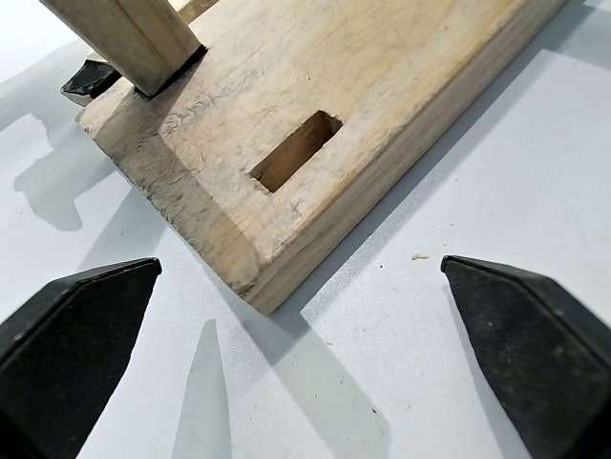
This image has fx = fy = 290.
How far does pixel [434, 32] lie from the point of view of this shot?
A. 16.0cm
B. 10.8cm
B. 10.8cm
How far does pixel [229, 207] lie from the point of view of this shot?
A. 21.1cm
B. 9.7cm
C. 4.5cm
B. 9.7cm
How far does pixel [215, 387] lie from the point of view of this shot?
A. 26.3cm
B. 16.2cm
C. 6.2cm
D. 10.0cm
D. 10.0cm
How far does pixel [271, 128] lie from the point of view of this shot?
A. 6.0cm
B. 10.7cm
B. 10.7cm
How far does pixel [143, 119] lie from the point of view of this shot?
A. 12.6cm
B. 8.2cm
A. 12.6cm
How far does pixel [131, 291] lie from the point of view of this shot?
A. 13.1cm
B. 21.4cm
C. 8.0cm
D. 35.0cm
C. 8.0cm
